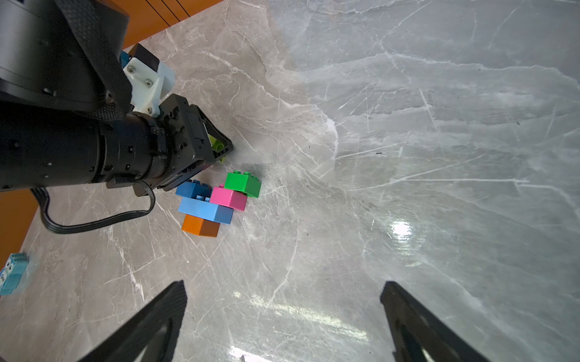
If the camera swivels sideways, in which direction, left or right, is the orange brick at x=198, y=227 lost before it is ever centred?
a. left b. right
b
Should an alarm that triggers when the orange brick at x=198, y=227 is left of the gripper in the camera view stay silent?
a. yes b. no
b
